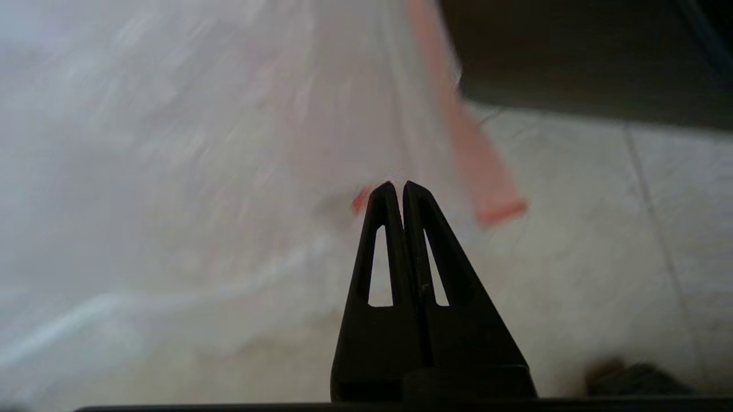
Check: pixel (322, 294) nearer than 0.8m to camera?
Yep.
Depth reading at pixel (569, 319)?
0.38m.
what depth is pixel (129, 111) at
0.27m.
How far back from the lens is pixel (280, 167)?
0.30m.
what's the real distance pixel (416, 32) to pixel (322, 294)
0.23m.
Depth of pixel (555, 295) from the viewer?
0.37m.
